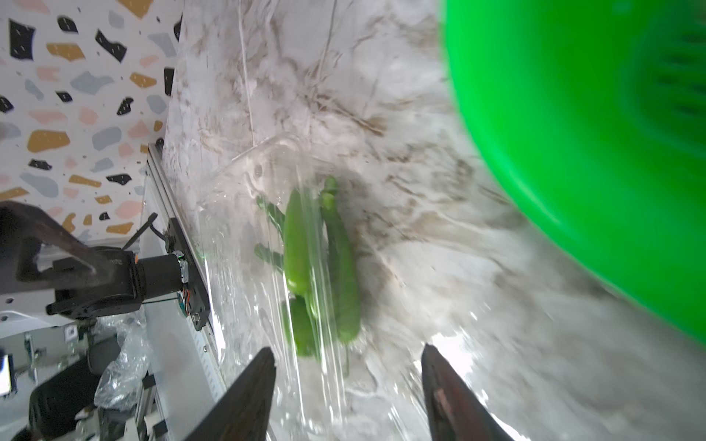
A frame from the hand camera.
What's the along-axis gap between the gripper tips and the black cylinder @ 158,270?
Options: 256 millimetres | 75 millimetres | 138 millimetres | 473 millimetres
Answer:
256 millimetres
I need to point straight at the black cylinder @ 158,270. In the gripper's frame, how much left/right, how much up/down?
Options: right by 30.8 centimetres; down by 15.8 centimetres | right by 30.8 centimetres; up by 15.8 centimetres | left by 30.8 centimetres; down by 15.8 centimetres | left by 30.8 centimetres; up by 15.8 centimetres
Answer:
left by 30.8 centimetres; down by 15.8 centimetres
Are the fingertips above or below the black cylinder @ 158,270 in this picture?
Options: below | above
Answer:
below
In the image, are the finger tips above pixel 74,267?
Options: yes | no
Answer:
no
